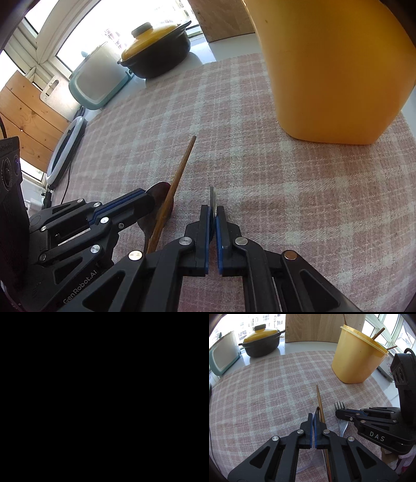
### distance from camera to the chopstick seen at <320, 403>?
0.152 m

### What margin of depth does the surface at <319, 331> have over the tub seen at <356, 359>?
0.179 m

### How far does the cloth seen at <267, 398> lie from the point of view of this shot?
0.150 m

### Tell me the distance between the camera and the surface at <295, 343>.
0.313 m

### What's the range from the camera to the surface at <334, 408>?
0.165 m

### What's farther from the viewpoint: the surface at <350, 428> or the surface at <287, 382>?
the surface at <287, 382>

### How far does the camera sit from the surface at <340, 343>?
0.160 m

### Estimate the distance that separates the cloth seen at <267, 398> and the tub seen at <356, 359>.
0.207 m

